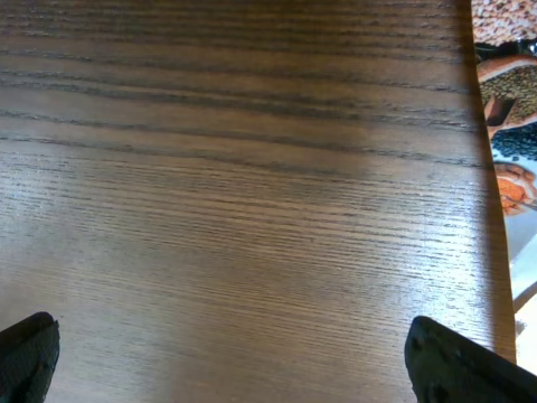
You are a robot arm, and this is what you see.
How far away from the viewer does the packet sit (m)? A rough figure will do. Number only.

0.08

So is the packet left of the fingers, or right of them?

right

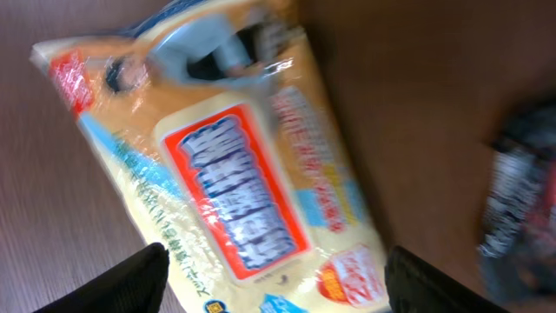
How far away from the viewer does the beige crinkled plastic pouch sit (m)? A rough figure will do. Number only.

0.13

So is the beige crinkled plastic pouch left of the fingers, or right of them?

left

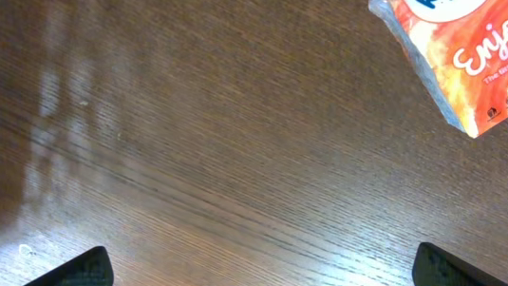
How far away from the viewer does the packet sit (m)? A rough figure will do. Number only.

0.12

So is the packet left of the fingers, or right of them?

right

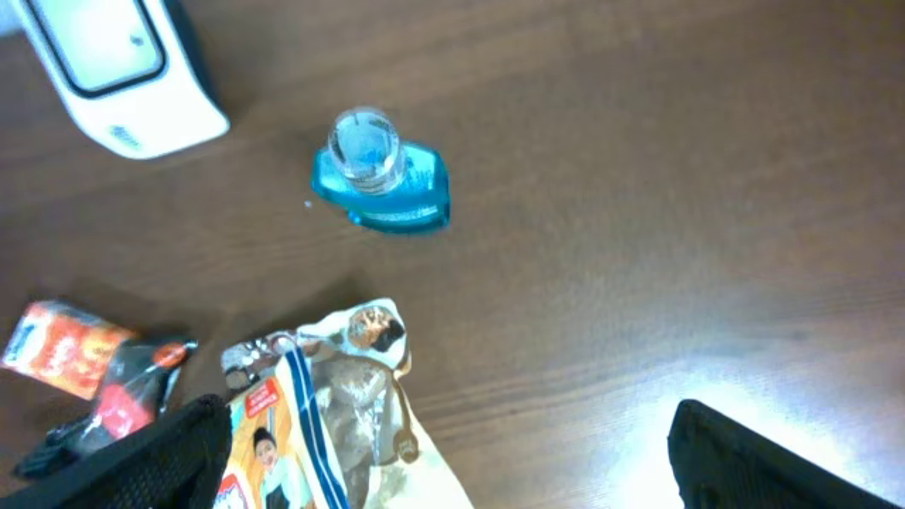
How far away from the viewer does the blue mouthwash bottle sit (m)? A rough figure will do. Number only.

0.20

So is the packet at [64, 341] left of the fingers, or right of them?

left

